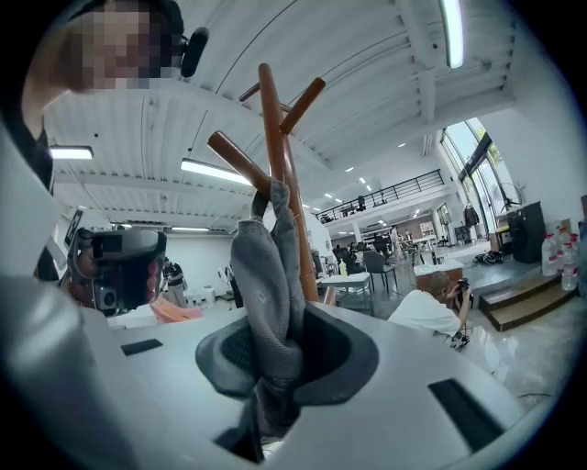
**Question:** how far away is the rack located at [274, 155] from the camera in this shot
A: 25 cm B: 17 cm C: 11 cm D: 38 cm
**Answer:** B: 17 cm

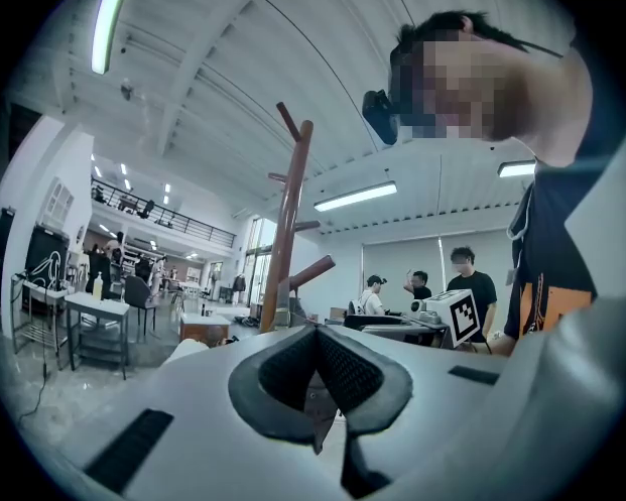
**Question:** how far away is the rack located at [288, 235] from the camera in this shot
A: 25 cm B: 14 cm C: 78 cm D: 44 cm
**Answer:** A: 25 cm

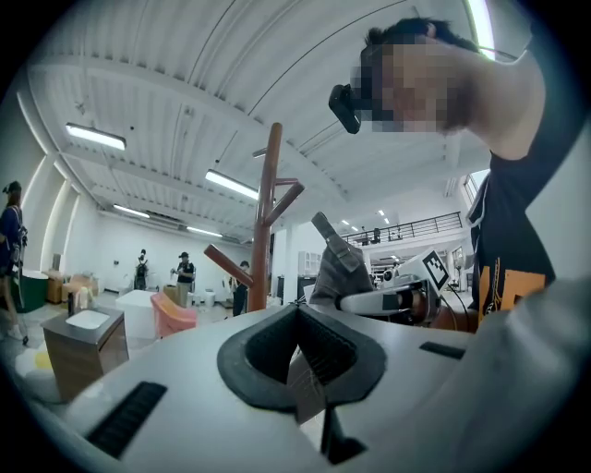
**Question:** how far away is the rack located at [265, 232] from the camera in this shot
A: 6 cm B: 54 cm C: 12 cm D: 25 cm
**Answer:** D: 25 cm

